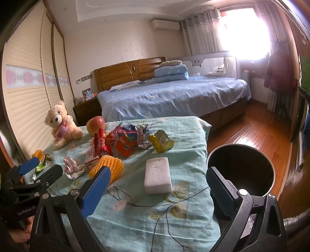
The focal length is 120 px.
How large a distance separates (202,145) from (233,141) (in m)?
0.944

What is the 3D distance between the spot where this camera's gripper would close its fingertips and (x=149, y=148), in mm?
220

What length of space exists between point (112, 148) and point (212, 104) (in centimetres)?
87.8

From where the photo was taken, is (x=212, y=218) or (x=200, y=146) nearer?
(x=212, y=218)

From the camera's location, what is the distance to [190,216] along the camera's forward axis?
0.152 meters

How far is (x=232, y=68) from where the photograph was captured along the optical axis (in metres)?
1.357

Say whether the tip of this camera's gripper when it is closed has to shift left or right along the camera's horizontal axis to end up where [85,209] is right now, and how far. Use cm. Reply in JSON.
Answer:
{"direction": "left", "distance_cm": 4.9}

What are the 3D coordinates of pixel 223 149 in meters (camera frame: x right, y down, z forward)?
(0.197, 0.049, 0.314)

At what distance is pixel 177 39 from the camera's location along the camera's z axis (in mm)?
2650

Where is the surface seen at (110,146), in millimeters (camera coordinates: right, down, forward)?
(-144, 43, 346)

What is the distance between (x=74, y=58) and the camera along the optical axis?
1725 mm

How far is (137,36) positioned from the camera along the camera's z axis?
218.9 cm

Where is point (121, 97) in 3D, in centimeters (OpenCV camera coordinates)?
(-27.1, -26.3, 84.6)

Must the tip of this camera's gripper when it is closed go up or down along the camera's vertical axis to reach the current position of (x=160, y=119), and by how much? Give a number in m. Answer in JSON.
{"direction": "up", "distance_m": 0.094}

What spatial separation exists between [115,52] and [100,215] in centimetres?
290.8

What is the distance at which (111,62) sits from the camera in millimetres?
2168

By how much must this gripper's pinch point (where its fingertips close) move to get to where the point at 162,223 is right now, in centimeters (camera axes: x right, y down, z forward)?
(0.8, 10.9, 2.2)

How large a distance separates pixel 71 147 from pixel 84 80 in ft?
7.515

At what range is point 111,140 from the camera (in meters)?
0.369

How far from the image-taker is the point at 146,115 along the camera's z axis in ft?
2.243

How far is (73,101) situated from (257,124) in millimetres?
3206

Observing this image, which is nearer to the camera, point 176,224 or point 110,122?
point 176,224

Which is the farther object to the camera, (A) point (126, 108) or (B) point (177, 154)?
(A) point (126, 108)

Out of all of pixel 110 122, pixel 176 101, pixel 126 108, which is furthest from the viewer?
pixel 176 101

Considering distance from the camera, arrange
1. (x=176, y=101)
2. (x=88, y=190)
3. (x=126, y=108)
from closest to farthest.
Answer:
(x=88, y=190), (x=126, y=108), (x=176, y=101)

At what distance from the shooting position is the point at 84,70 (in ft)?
6.388

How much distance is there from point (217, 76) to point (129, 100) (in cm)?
169.2
